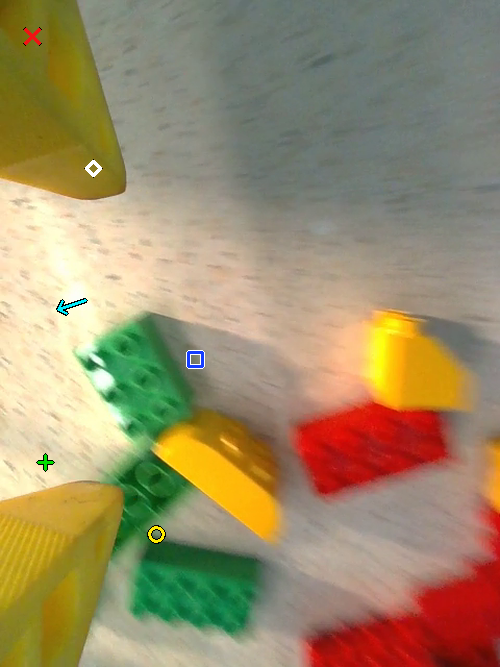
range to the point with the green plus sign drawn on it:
208 millimetres.
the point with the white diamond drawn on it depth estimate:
79 millimetres.
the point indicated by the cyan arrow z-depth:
188 millimetres.
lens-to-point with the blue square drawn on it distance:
191 millimetres.
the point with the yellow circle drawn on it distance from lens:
214 millimetres.
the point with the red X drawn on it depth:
57 millimetres.
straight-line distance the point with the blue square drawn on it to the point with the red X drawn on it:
144 millimetres.
